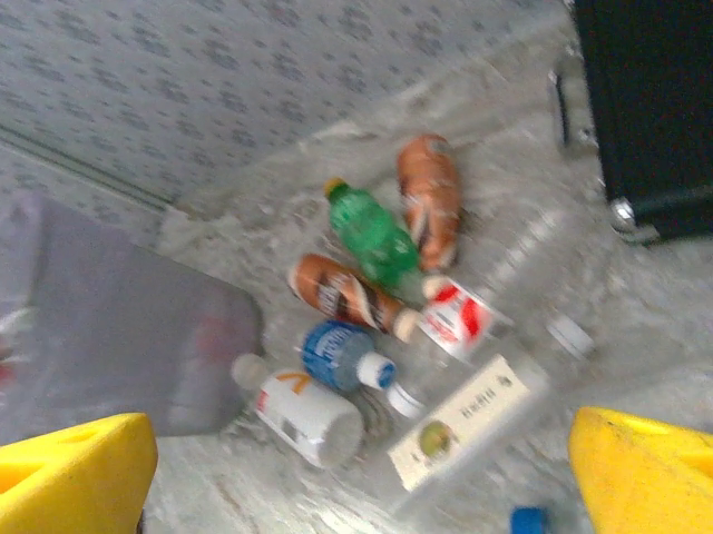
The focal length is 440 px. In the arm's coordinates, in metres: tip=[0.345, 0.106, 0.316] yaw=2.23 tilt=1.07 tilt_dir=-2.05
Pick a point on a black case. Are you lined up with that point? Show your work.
Black case: pixel (646, 100)
Where the gripper would land if lowered vertically: (624, 468)
Gap right in the picture ≈ 0.090 m
Gap up in the picture ≈ 0.232 m
Picture right, in the arm's axes = (cos(yaw), sin(yaw)) = (cos(2.23), sin(2.23)) = (-0.612, 0.790)
Picture up, in the arm's axes = (-sin(yaw), cos(yaw)) = (-0.790, -0.612)
Move = gap right × picture right + gap up × picture up = 0.090 × (-0.612, 0.790) + 0.232 × (-0.790, -0.612) = (-0.238, -0.071) m
Target = tip + move = (0.345, 0.106) + (-0.238, -0.071) = (0.107, 0.035) m
Distance to move = √((-0.238)² + (-0.071)²) = 0.248 m
Lined up (within 0.02 m)? 0.248 ≥ 0.02, so no
